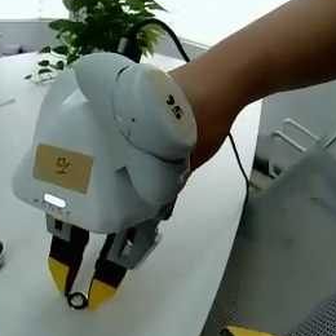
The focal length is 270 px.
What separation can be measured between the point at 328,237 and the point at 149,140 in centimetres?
27.6

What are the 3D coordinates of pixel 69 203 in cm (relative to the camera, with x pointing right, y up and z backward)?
(-3.8, -1.3, -10.0)

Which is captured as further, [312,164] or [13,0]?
[13,0]

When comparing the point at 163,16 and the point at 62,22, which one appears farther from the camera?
the point at 163,16

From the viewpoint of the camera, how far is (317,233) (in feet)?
0.950

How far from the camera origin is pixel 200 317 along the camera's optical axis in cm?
23.5

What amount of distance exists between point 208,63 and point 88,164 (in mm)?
123

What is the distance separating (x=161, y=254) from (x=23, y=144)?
30.5 cm

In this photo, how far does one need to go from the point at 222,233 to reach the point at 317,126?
2511 millimetres

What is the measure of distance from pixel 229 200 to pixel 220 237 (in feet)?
0.312

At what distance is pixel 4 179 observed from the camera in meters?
0.327

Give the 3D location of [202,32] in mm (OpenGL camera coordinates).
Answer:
(423, 1379, -2571)

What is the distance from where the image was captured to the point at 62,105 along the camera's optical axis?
100 mm

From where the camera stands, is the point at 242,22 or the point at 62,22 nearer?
the point at 62,22

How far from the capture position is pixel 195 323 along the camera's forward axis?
228 millimetres

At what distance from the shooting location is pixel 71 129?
3.84 inches

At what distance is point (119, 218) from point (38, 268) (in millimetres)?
176

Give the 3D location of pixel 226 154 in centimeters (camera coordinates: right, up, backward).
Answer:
(13.1, 3.2, -59.9)

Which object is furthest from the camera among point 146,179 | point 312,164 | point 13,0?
point 13,0

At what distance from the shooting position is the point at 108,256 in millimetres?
183

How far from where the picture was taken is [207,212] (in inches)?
15.20

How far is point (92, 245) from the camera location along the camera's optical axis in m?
0.274

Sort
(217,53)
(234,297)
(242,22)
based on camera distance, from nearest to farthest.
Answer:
(217,53), (234,297), (242,22)
